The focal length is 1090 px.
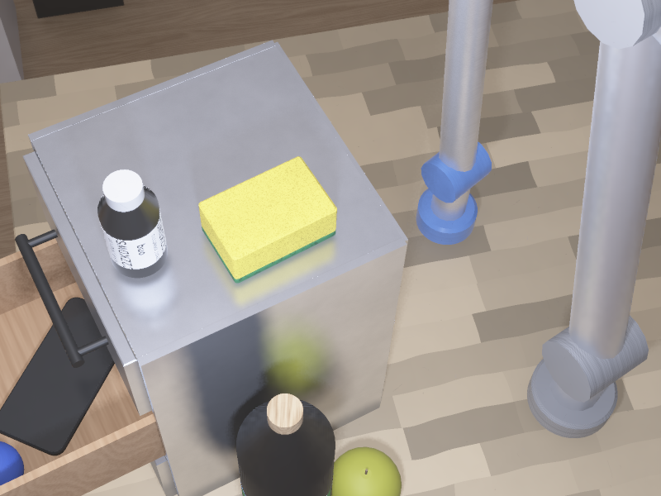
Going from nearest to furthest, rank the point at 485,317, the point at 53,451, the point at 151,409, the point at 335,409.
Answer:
1. the point at 151,409
2. the point at 53,451
3. the point at 335,409
4. the point at 485,317

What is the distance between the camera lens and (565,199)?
1.386m

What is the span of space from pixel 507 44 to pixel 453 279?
1.267 feet

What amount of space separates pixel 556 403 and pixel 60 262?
0.555 m

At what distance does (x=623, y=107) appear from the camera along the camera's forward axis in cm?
84.8

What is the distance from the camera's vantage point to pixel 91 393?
3.576 feet

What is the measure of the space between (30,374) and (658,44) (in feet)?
2.222

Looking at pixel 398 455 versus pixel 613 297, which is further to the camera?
pixel 398 455

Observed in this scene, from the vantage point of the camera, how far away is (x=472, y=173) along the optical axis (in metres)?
1.245

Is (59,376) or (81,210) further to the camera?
(59,376)

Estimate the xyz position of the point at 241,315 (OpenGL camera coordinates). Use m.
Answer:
(-0.072, -0.055, -0.887)

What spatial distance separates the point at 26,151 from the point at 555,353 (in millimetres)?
719

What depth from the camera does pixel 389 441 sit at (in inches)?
47.88

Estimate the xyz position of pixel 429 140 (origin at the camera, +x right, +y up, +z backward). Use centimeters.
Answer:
(12.9, 14.0, -142.7)

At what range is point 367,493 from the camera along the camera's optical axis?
3.657 ft

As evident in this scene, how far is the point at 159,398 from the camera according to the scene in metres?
0.927

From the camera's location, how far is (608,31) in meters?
0.792
